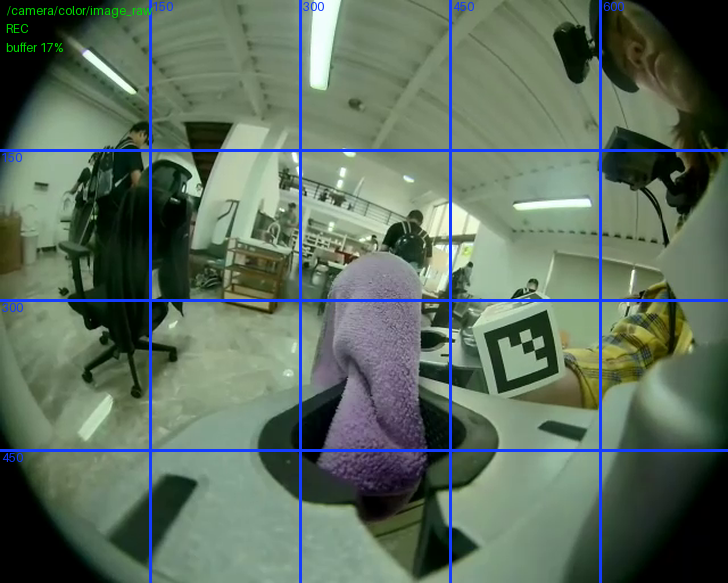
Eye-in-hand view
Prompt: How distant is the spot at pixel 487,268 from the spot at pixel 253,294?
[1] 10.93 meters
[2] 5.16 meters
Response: [2]

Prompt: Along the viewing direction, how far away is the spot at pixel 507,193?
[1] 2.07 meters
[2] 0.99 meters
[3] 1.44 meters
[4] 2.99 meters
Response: [1]

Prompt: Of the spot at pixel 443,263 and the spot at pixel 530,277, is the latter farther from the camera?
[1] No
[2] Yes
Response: [1]

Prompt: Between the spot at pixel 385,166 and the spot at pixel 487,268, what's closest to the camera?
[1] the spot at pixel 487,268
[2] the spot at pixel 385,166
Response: [2]

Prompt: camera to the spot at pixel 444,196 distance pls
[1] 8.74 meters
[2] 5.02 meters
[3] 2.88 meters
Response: [3]

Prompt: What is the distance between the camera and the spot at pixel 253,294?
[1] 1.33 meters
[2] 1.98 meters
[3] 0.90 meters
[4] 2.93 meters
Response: [2]

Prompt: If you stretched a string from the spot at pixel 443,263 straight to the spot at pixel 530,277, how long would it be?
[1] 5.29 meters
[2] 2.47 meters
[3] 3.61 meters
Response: [2]

